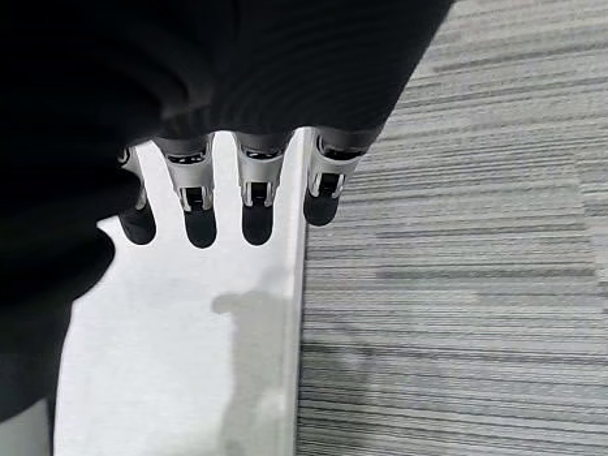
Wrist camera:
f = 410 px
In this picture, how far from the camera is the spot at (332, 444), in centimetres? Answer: 60.7 cm.
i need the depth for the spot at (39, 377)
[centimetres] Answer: 5.7 cm.
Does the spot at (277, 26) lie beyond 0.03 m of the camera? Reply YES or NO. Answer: YES.
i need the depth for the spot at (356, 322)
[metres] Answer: 0.658 m.
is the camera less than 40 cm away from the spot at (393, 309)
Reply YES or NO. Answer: NO.
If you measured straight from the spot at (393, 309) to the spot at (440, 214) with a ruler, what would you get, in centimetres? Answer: 16.6 cm.
